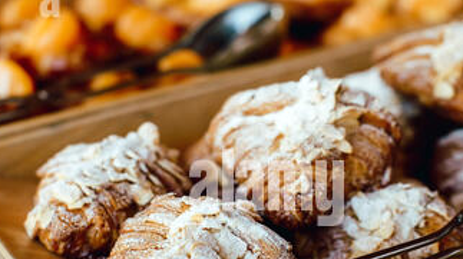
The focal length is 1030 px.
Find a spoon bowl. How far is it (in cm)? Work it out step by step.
Location: (238, 35)
Endpoints: (175, 47), (285, 19)
Size in pixels = √((285 − 175)² + (47 − 19)²) = 114 px
Actual size ≈ 7.2 cm
Depth = focal length × actual size / size in pixels = 1030 × 7.2 / 114 = 65.1 cm
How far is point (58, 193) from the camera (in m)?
0.458
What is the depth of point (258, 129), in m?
0.467
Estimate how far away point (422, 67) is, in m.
0.516
